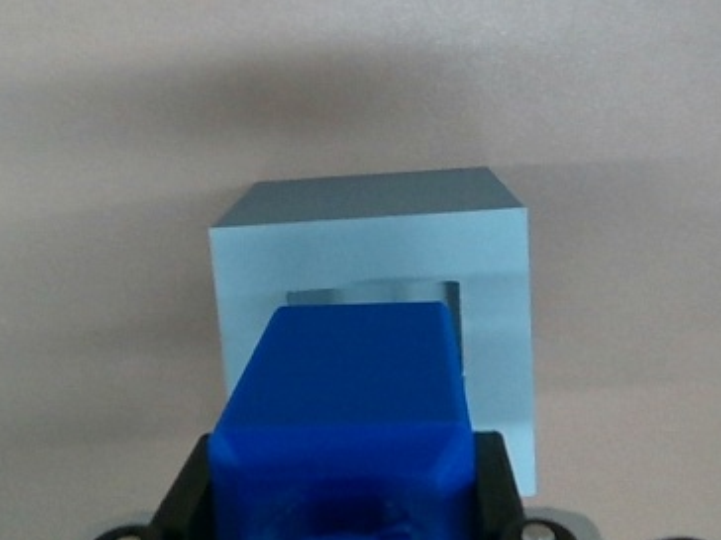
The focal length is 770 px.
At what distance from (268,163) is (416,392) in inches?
6.42

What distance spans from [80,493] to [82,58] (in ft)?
0.578

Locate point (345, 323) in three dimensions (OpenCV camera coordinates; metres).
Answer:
(-0.003, 0.012, 0.185)

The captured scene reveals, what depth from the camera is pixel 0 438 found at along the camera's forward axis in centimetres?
32.3

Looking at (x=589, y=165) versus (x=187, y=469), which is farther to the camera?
(x=589, y=165)

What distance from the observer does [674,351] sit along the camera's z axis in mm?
305

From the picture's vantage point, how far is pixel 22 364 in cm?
31.4

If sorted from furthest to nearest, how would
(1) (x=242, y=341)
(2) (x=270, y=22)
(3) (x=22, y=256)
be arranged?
(3) (x=22, y=256) > (2) (x=270, y=22) > (1) (x=242, y=341)

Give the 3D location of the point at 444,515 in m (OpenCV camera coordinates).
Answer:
(0.014, 0.040, 0.131)

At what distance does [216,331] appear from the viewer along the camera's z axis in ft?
1.011

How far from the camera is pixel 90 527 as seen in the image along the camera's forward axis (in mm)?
333

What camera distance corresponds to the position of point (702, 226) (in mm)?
290

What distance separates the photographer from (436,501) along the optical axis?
13.0 centimetres

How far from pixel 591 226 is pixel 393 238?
111 millimetres

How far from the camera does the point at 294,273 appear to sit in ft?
0.722

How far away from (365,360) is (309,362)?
12 millimetres

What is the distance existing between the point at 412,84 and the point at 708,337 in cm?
15.6

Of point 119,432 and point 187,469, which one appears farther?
point 119,432

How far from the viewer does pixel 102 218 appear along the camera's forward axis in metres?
0.297

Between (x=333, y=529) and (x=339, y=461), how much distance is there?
11 millimetres

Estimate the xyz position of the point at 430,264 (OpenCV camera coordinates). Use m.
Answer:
(0.020, -0.002, 0.218)

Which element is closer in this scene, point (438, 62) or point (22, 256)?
point (438, 62)

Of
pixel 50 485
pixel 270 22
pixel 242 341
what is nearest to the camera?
pixel 242 341
